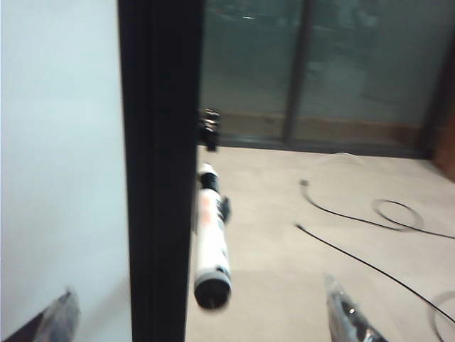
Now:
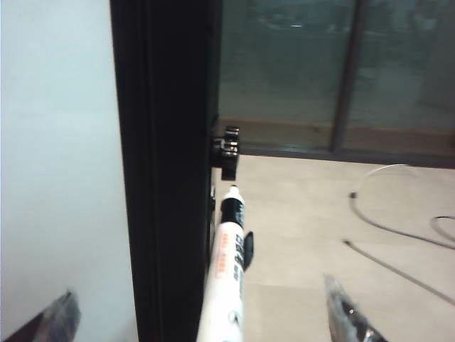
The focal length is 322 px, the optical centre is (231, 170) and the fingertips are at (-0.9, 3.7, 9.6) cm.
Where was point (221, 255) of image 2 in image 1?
[205, 212]
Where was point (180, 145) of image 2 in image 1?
[175, 122]
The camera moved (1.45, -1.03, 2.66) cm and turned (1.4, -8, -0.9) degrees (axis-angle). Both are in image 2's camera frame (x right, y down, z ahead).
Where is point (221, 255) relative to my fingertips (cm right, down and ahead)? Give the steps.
Same point in image 1: (205, 212)
Lens distortion: small
Without the rotation = (205, 212) rotated by (-1.4, 8, 0.9) degrees = (249, 220)
Shift in y = 220 - 255 = -35 px
Pixels from centre = 220 - 170 = 50 px
Depth = (focal length · move down - pixels from centre · move ahead) / shift = (322 · (-1.03) - 50 · 2.66) / (-35) = (-331.66 - 133) / (-35) = -464.66 / (-35) = 13.3 cm
Right of the camera = (x - centre x) · depth / focal length = (221 - 231) · 13.3 / 322 = -0.4 cm
Down from the camera = (y - centre y) · depth / focal length = (255 - 170) · 13.3 / 322 = 3.5 cm
From the fingertips = (right, down, depth) - fingertips = (-0.4, 3.5, 13.3) - (-0.9, 3.7, 9.6) = (0.5, -0.2, 3.7) cm
Between the fingers? no
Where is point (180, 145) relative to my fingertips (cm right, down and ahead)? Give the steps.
Same point in image 1: (175, 122)
Lens distortion: small
Without the rotation = (175, 122) rotated by (-1.4, 8, 0.9) degrees = (221, 130)
Shift in x = 221 - 180 = 41 px
Pixels from centre = 221 - 231 = -10 px
Depth = (focal length · move right - pixels from centre · move ahead) / shift = (322 · 1.45 - (-10) · 2.66) / 41 = (466.9 - (-26.6)) / 41 = 493.5 / 41 = 12.0 cm
Right of the camera = (x - centre x) · depth / focal length = (180 - 231) · 12.0 / 322 = -1.9 cm
Down from the camera = (y - centre y) · depth / focal length = (145 - 170) · 12.0 / 322 = -0.9 cm
From the fingertips = (right, down, depth) - fingertips = (-1.9, -0.9, 12.0) - (-0.9, 3.7, 9.6) = (-1.0, -4.6, 2.4) cm
Between the fingers? no
